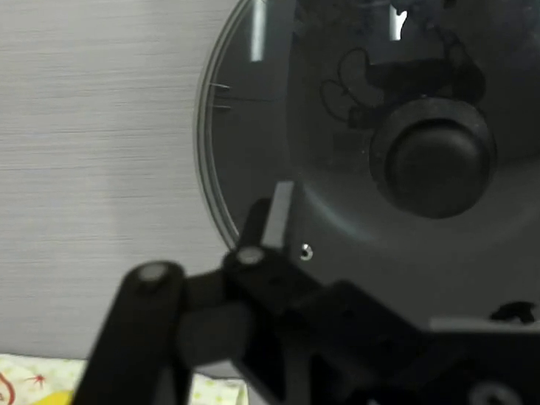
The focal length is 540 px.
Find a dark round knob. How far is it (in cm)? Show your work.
Pixel: (431, 144)
Opposite edges: (371, 158), (494, 158)
Size in pixels = 494 − 371 = 123 px
Physical size ≈ 5.5 cm
Depth = focal length × physical size / size in pixels = 540 × 5.5 / 123 = 24.1 cm
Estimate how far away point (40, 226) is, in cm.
44.3
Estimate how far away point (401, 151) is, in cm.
24.3
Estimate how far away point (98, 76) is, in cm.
40.9
